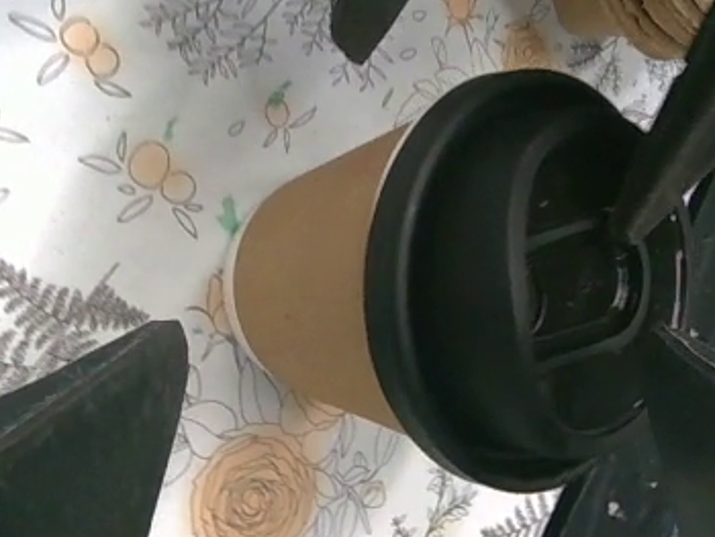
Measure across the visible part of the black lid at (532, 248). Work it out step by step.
Real span ≈ 8.1 cm
Opposite edges: (450, 469), (592, 90)
Span in the image = √((592 − 450)² + (469 − 90)²) = 405 px
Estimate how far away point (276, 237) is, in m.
0.197
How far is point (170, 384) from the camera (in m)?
0.143
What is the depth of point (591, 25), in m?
0.315
